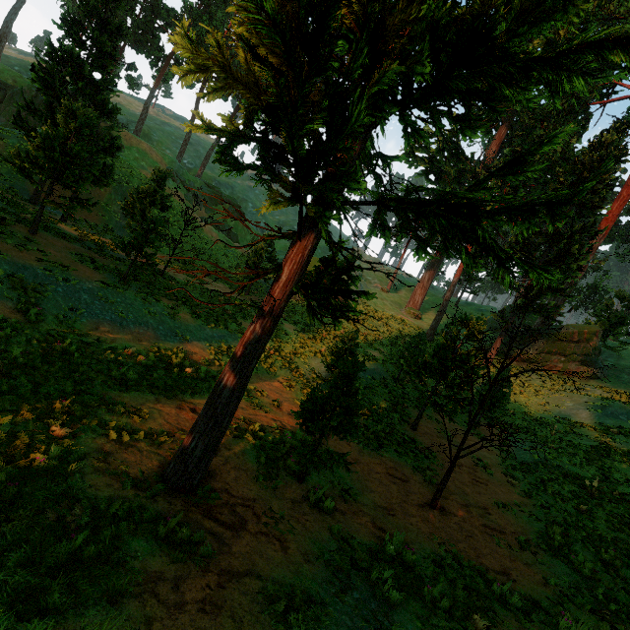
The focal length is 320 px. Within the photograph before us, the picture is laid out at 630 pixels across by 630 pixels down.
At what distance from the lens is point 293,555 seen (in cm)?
575

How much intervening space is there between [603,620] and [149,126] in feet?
263

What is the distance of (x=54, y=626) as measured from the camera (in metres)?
3.14

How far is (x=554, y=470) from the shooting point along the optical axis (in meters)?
15.0

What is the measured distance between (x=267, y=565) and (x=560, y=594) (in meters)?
7.50

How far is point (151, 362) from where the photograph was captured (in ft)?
36.5

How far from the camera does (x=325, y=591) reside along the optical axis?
518 cm

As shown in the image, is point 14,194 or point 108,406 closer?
point 108,406

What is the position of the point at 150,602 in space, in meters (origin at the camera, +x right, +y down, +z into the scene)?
(-1.97, 3.45, 3.77)

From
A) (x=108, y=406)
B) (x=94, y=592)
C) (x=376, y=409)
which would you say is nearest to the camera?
(x=94, y=592)

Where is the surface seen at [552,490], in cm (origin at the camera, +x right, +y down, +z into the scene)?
(963, 712, 1277)

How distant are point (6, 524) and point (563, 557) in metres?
12.9

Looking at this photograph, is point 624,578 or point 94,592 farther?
point 624,578

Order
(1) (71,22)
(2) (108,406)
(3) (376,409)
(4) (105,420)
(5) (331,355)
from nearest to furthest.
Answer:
(4) (105,420)
(2) (108,406)
(5) (331,355)
(3) (376,409)
(1) (71,22)

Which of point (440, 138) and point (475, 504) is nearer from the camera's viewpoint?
point (475, 504)

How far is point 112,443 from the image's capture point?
260 inches

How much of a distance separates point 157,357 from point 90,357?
249 centimetres

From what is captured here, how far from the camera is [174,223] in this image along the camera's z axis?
31.7 m

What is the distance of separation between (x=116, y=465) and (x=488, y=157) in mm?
49638

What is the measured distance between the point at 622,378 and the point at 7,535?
44957 millimetres

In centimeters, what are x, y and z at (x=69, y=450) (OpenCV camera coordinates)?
(-448, 247, 574)

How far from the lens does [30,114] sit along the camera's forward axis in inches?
790

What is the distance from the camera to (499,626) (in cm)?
580
